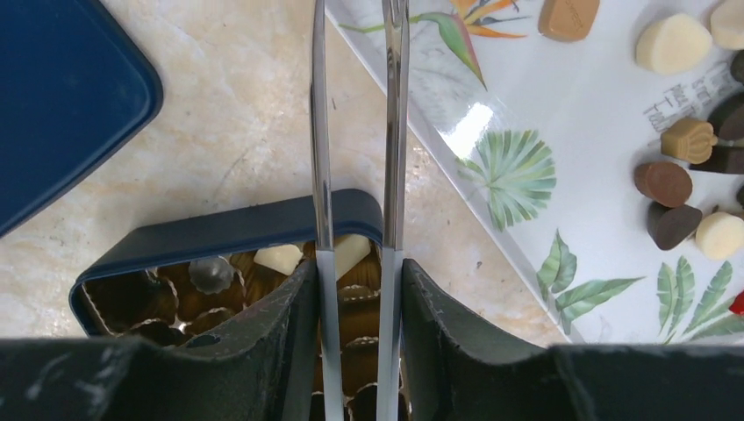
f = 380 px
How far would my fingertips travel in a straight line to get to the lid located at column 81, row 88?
0.196 m
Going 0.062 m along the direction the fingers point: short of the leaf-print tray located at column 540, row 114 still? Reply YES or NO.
YES
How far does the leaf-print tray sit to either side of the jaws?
Right by 0.109 m
